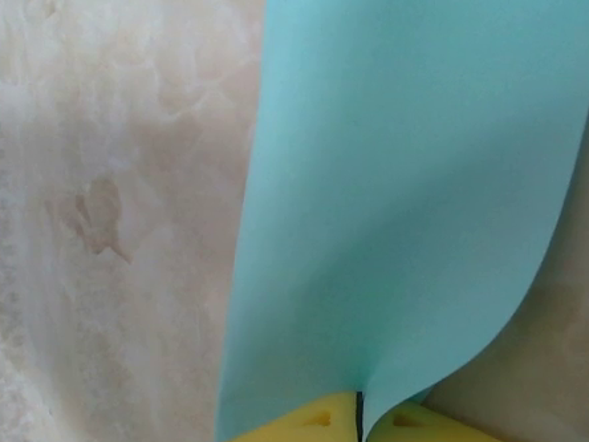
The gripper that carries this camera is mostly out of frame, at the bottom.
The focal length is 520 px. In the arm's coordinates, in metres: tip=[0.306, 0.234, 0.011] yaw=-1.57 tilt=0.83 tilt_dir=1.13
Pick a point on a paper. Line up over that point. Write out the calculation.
Paper: at (430, 138)
Spot straight below the gripper: (374, 416)
Gap right in the image ≈ 0.017 m
Gap up in the image ≈ 0.050 m
Image right, in the arm's axes = (cos(yaw), sin(yaw)) = (cos(-1.57), sin(-1.57)) = (0.001, -1.000)
Image up, in the arm's axes = (-sin(yaw), cos(yaw)) = (1.000, 0.001)
Move = gap right * image right + gap up * image up = 0.017 * (0.001, -1.000) + 0.050 * (1.000, 0.001) = (0.050, -0.017) m
New position = tip + move = (0.306, 0.234) + (0.050, -0.017) = (0.356, 0.217) m
Distance to move = sqrt(0.050^2 + (-0.017)^2) = 0.053 m
Lined up already (within 0.02 m)? 0.053 >= 0.02, so no
